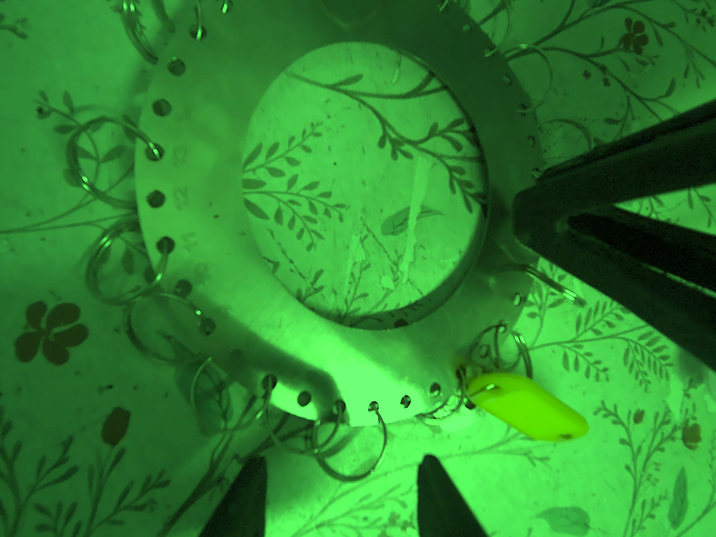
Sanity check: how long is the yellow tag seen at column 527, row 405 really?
around 1.7in

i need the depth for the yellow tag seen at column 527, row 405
around 5.0in

